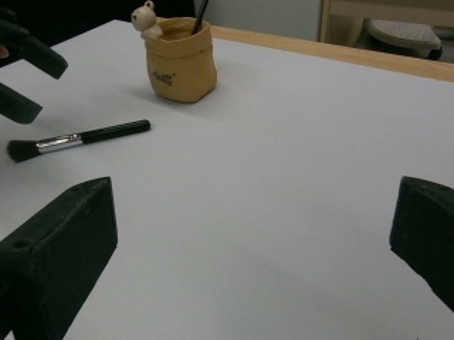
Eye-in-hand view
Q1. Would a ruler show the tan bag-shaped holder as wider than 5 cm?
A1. yes

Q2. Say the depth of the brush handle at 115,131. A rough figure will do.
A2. 33 cm

